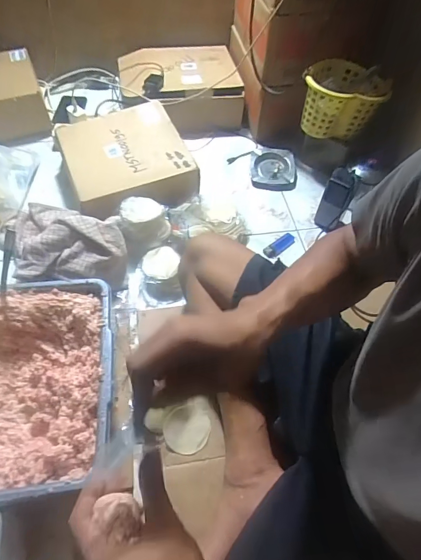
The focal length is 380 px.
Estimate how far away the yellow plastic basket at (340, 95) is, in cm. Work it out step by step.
Endpoints: (305, 96), (390, 96)
True span ≈ 19.8 cm
Apparent span = 390 − 305 = 85 px
Distance from the camera = focal length × true span / apparent span = 380 × 19.8 / 85 = 88.5 cm
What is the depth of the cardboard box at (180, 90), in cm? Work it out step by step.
Endpoints: (120, 90), (244, 90)
True span ≈ 35.3 cm
Apparent span = 244 − 120 = 124 px
Distance from the camera = focal length × true span / apparent span = 380 × 35.3 / 124 = 108.2 cm
